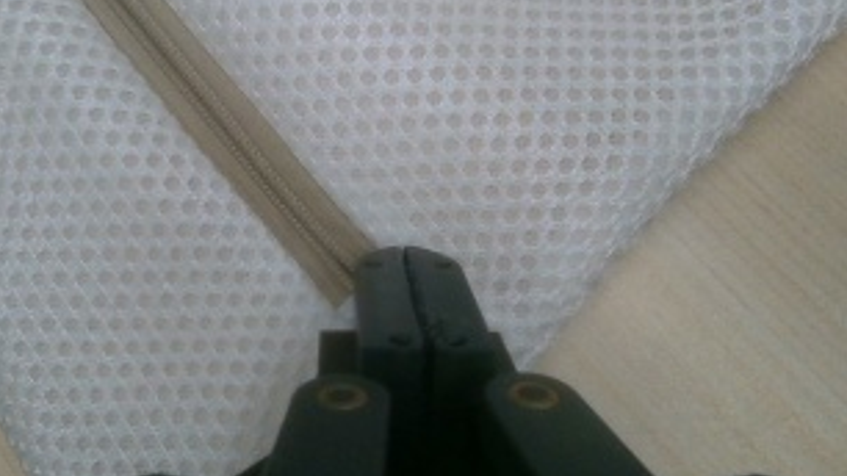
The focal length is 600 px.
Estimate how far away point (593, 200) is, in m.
0.108
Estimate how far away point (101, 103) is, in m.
0.117
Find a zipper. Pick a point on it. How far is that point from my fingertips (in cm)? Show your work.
Where the fingertips would meet: at (395, 294), depth ~ 11.2 cm
Zipper: at (225, 123), depth ~ 11.9 cm
Ahead = object depth - fingertip depth = 11.9 - 11.2 = 0.7 cm
Right of the fingertips ~ -3.3 cm
Down from the fingertips ~ -3.3 cm
Straight-line distance = sqrt(ahead**2 + right**2 + down**2) = sqrt(0.7**2 + (-3.3)**2 + (-3.3)**2) = 4.7 cm
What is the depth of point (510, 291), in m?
0.105
